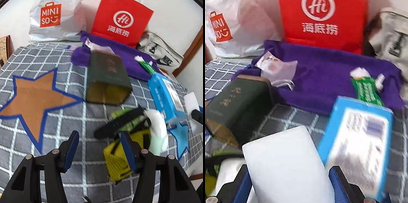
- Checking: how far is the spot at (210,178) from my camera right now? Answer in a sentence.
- The distance from the camera to the spot at (210,178) comes out to 0.188m.
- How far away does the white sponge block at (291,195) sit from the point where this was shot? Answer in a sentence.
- The distance from the camera to the white sponge block at (291,195) comes out to 0.094m.
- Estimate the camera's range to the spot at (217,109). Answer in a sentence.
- The spot at (217,109) lies at roughly 0.241m from the camera.
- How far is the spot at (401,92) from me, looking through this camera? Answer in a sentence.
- The image puts the spot at (401,92) at a depth of 0.357m.
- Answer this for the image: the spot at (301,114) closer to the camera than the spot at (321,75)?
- Yes.
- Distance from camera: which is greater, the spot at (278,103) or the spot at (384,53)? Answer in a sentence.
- Checking the spot at (278,103) against the spot at (384,53), the farther from the camera turns out to be the spot at (384,53).
